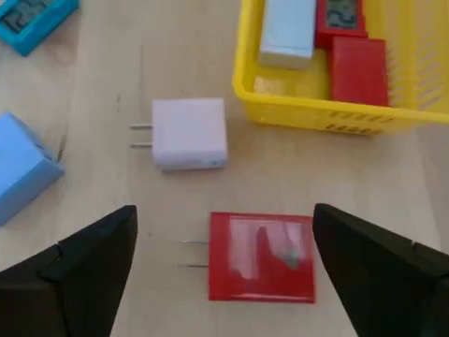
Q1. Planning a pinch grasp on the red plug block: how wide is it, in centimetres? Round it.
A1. 5 cm.

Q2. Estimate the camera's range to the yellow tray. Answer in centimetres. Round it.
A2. 17 cm.

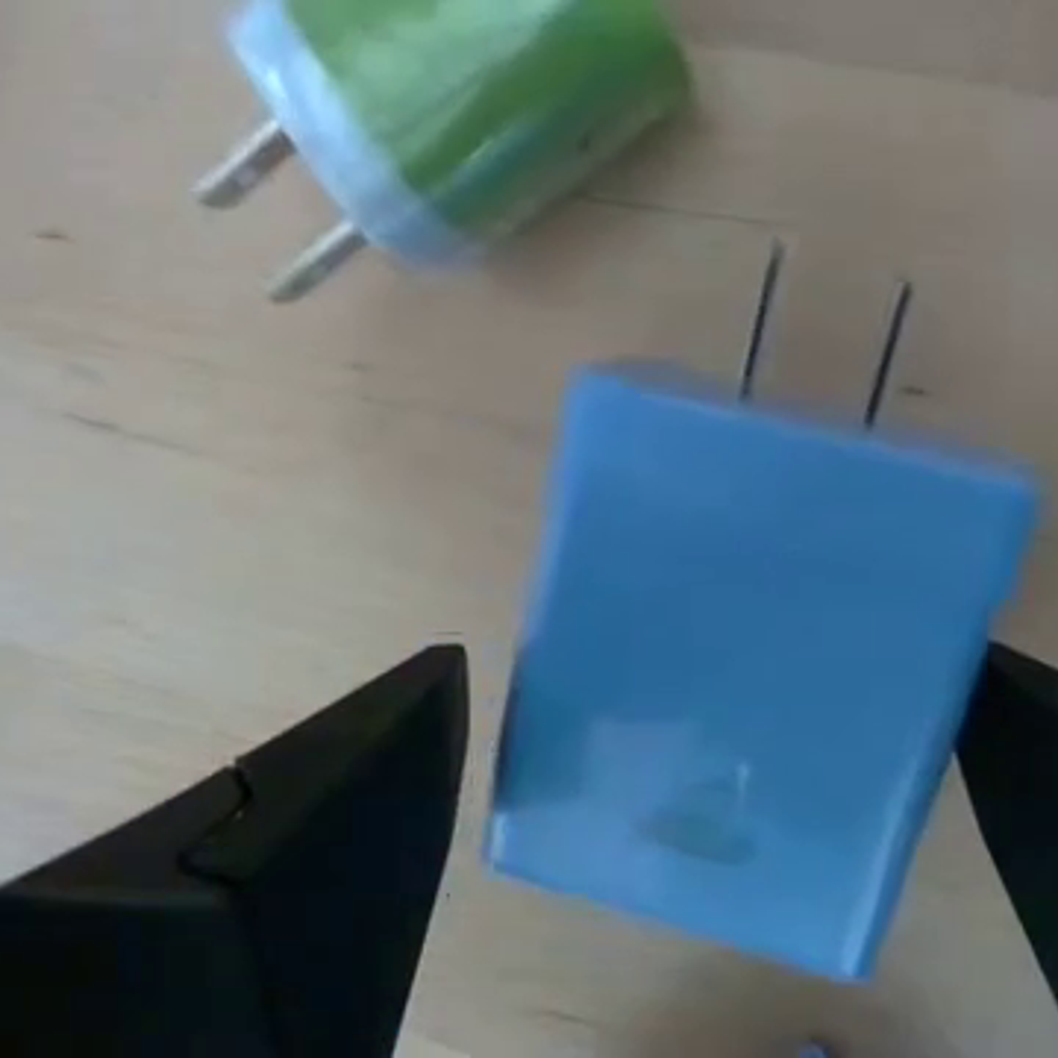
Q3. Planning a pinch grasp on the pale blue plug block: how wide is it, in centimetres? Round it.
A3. 4 cm.

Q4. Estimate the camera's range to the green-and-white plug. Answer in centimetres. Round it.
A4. 9 cm.

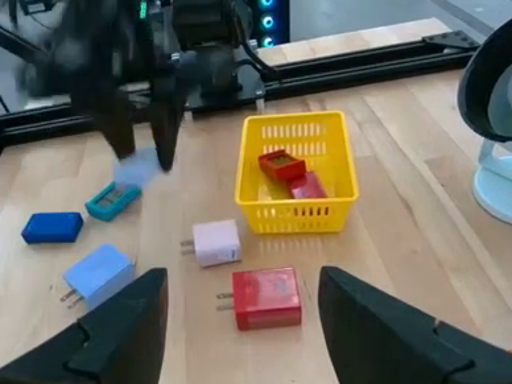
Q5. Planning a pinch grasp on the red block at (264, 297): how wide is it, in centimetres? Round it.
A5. 6 cm.

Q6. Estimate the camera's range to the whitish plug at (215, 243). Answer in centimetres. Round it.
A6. 41 cm.

